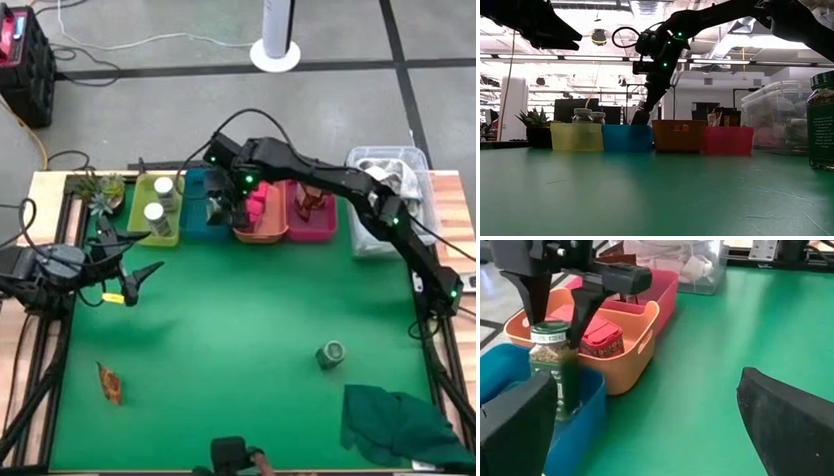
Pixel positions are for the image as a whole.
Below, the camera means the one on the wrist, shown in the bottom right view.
The lateral shift required before the jaws line up with the red packet @ (600,338) is 0.036 metres to the left.
The lateral correction needed for the blue bin @ (509,396) is to the left.
The camera sees the red packet @ (600,338) at a depth of 0.395 metres.
Measured from the fingertips, the orange bin @ (621,361) is 0.265 metres away.
